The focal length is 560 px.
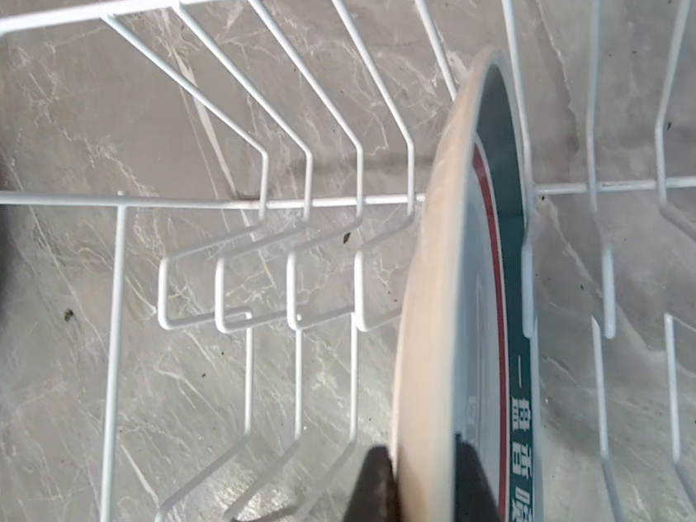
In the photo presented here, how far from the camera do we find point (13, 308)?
1.159 feet

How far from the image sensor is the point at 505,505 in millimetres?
136

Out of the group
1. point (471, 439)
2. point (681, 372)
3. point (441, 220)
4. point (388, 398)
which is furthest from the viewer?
point (388, 398)

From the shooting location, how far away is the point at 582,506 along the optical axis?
24.3 centimetres

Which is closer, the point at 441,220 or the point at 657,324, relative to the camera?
the point at 441,220

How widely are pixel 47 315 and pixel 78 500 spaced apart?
0.301 ft

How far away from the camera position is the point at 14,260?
35.2 cm

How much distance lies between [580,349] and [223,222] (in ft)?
0.608

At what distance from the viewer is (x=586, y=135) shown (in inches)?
9.16

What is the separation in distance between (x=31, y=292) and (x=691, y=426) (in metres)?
0.343

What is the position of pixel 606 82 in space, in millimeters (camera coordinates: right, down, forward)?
(117, -75, 228)

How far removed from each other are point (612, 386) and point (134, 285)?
24.5 centimetres

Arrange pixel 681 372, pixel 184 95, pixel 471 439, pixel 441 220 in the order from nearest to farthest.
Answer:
pixel 441 220, pixel 471 439, pixel 681 372, pixel 184 95

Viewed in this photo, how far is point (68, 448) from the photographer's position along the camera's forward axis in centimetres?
34.1

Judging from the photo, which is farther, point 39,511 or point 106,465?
point 39,511

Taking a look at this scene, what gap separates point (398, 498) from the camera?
0.084 m

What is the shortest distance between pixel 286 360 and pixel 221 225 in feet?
0.239

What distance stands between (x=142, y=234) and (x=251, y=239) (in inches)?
2.56

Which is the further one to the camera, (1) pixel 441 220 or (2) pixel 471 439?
(2) pixel 471 439

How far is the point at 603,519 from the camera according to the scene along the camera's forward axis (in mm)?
241

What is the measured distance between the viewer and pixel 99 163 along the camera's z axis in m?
0.330

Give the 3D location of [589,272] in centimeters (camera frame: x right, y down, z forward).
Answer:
(10.7, 0.4, 23.6)

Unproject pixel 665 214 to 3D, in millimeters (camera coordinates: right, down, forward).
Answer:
(137, -19, 223)
